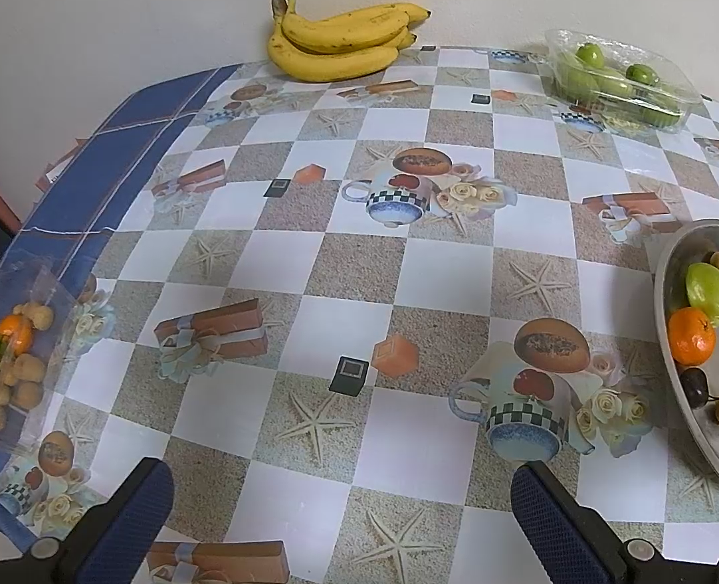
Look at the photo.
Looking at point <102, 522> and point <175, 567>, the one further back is point <175, 567>.
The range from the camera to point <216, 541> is 205 mm.
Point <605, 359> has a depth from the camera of 235 mm.
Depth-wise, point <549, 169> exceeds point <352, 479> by 117 mm.
